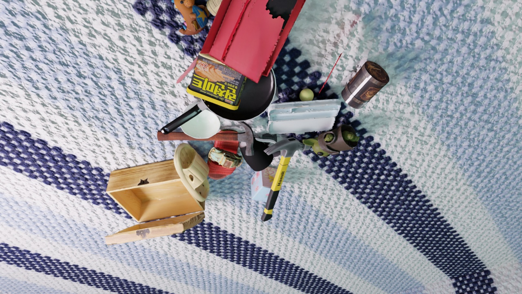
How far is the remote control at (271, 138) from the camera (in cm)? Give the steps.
Edge pixels: (265, 133), (279, 155)
Real size across the line of sight ≈ 8.7 cm
Apparent size = √((279 - 265)² + (155 - 133)²) = 26 px
Focal length ≈ 370 px
Depth = focal length × real size / apparent size = 370 × 8.7 / 26 = 123.8 cm
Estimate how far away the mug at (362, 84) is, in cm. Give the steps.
Edge pixels: (346, 103), (381, 67)
Real size across the line of sight ≈ 13.8 cm
Apparent size = √((381 - 346)² + (103 - 67)²) = 50 px
Depth = focal length × real size / apparent size = 370 × 13.8 / 50 = 102.1 cm
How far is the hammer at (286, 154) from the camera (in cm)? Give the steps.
Edge pixels: (303, 143), (261, 220)
Real size across the line of sight ≈ 28.9 cm
Apparent size = √((303 - 261)² + (220 - 143)²) = 88 px
Depth = focal length × real size / apparent size = 370 × 28.9 / 88 = 121.5 cm
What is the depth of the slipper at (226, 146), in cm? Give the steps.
Edge pixels: (226, 130), (220, 179)
Real size across the line of sight ≈ 16.5 cm
Apparent size = √((226 - 220)² + (179 - 130)²) = 49 px
Depth = focal length × real size / apparent size = 370 × 16.5 / 49 = 124.6 cm
